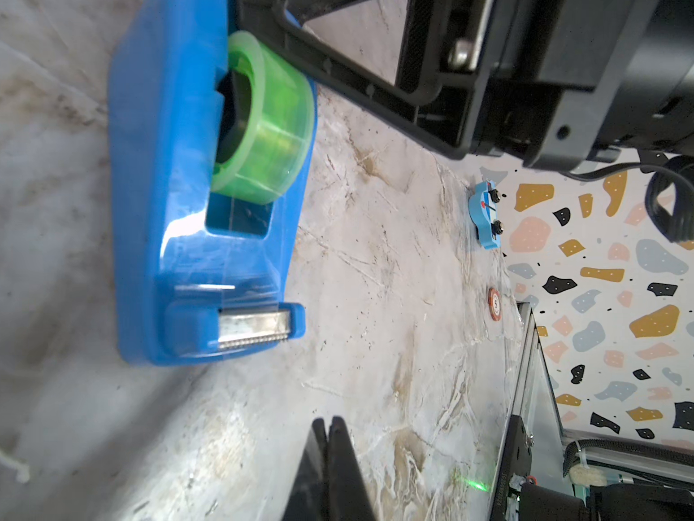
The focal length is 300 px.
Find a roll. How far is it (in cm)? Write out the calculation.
Location: (263, 147)
Opposite edges: (235, 115), (314, 125)
Size in the image = √((314 − 235)² + (125 − 115)²) = 80 px
Actual size ≈ 2.4 cm
Depth = focal length × actual size / size in the image = 300 × 2.4 / 80 = 9.0 cm
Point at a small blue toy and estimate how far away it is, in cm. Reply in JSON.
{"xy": [481, 203], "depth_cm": 35.5}
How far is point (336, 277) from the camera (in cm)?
17.9
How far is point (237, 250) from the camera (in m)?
0.096
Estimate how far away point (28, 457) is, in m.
0.081
